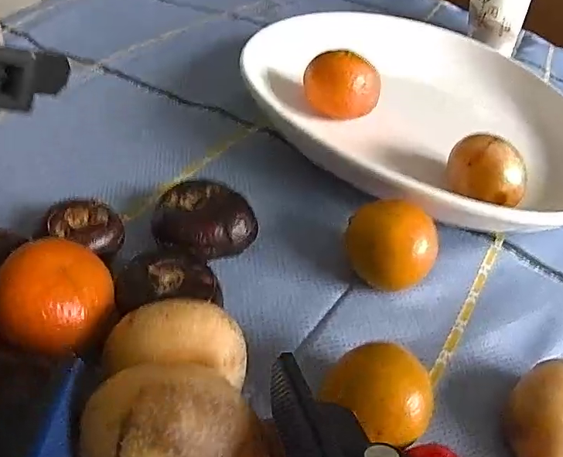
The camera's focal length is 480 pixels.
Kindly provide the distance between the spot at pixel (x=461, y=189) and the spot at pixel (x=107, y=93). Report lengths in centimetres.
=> 24.1 centimetres or so.
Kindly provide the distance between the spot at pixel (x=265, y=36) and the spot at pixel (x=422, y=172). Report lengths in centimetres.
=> 14.6 centimetres or so.
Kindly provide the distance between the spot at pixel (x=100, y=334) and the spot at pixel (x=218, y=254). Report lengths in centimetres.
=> 6.5 centimetres or so.
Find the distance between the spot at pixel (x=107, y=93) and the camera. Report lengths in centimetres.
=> 31.3 centimetres, roughly.
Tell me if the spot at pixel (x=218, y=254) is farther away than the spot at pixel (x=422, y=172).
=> no
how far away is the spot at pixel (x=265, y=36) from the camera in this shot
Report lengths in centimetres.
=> The camera is 31.9 centimetres from the spot at pixel (x=265, y=36).
